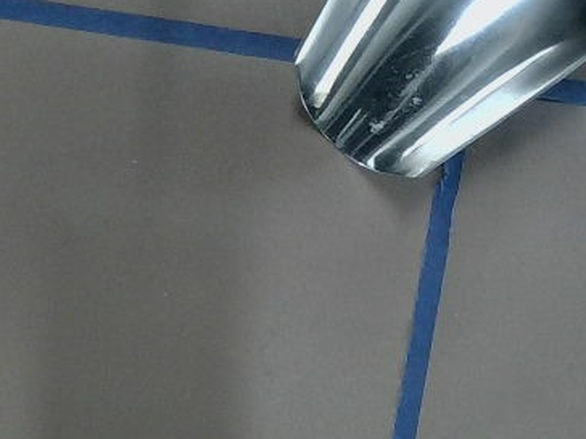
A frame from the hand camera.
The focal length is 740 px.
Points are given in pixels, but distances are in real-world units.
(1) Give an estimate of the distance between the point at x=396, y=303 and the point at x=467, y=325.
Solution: 32 millimeters.
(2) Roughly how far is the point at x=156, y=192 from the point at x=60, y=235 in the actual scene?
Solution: 46 millimeters.
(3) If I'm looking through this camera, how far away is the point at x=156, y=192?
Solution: 321 millimeters.
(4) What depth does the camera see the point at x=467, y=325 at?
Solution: 318 millimeters.
